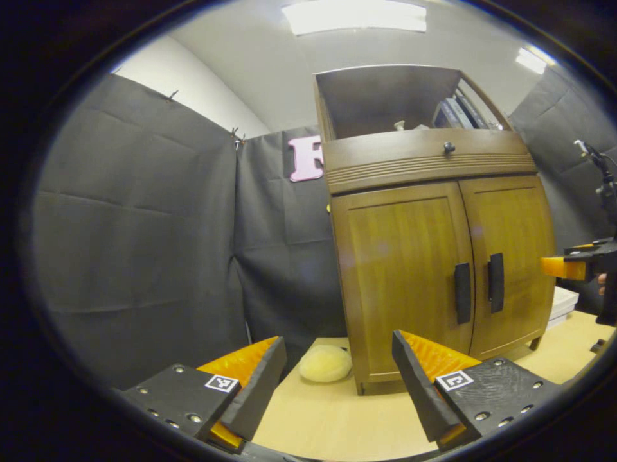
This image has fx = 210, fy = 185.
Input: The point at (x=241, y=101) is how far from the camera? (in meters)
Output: Looks like 2.01 meters.
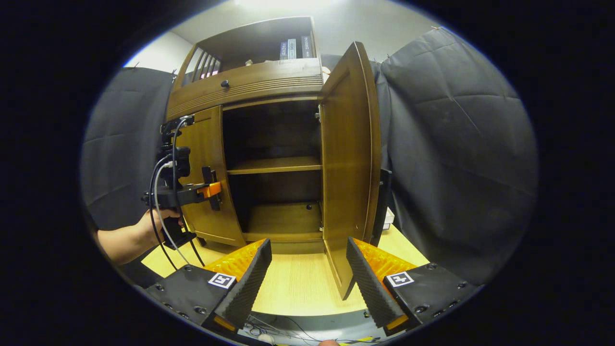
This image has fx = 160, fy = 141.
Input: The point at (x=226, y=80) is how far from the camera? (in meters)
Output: Looks like 0.33 meters.
